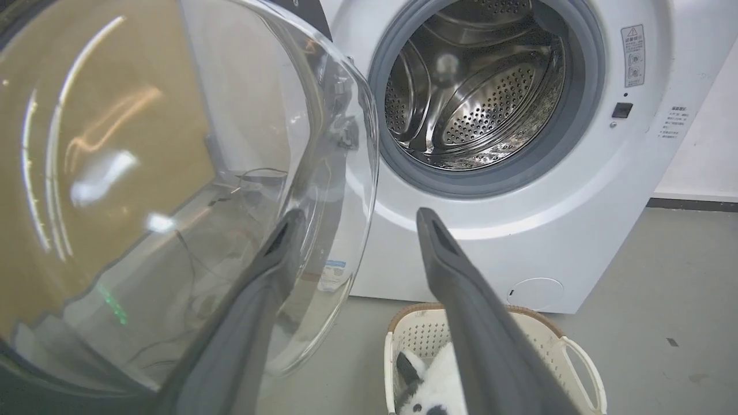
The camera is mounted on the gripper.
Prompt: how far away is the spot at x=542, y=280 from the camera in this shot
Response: ~565 millimeters.

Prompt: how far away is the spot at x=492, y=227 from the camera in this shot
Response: ~524 millimeters.

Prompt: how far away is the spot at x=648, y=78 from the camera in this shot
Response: ~360 millimeters.

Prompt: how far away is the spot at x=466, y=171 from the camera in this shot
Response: ~515 millimeters.

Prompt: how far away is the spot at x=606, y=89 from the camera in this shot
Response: ~379 millimeters.

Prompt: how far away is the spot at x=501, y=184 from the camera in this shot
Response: ~480 millimeters.

